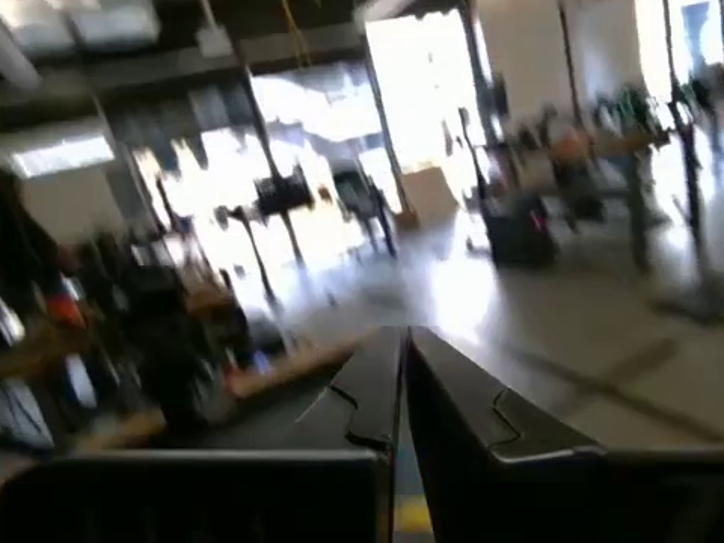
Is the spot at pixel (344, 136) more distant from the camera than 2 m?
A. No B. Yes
B.
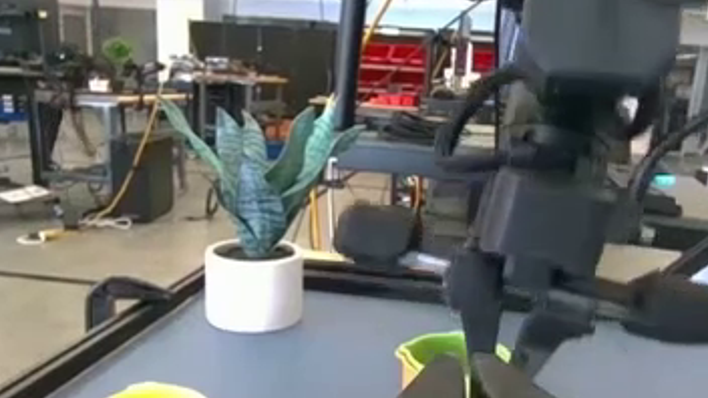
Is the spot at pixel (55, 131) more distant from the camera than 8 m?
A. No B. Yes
A.
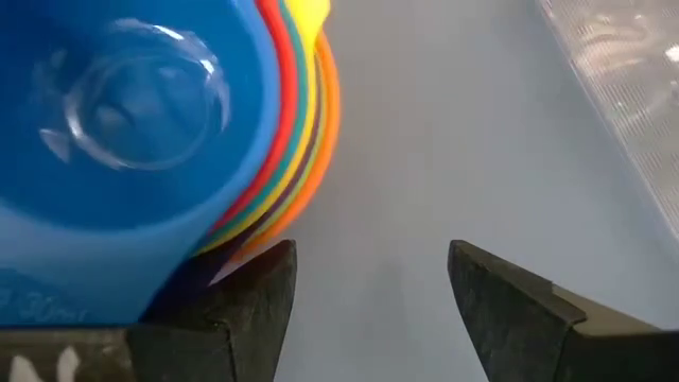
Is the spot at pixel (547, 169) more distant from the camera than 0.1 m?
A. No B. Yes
B.
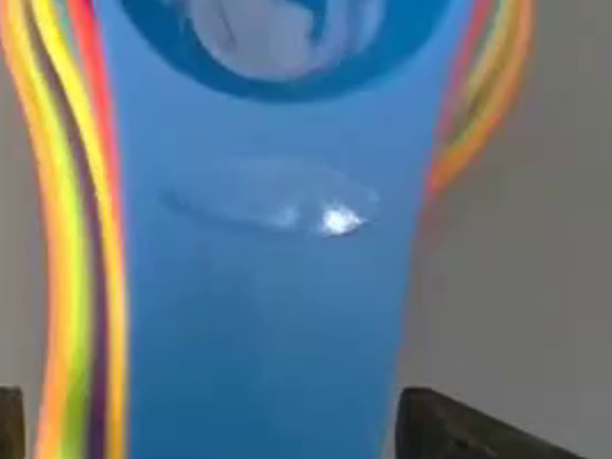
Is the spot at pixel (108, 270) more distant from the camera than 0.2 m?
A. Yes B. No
B.
